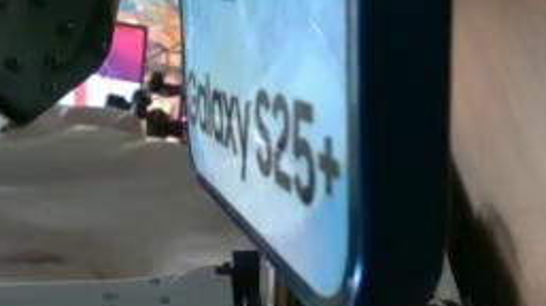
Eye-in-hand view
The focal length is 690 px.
closest to cam between point 115,287 and point 264,137?
point 264,137
From the camera, how far is point 298,171 in m?
0.062 m
Depth-wise, which is further back, point 315,232 or point 11,75?
point 11,75
the depth at point 273,75 in m?
0.068 m
How far away does point 113,79 sit from the point where this was shot in m?
2.405 m
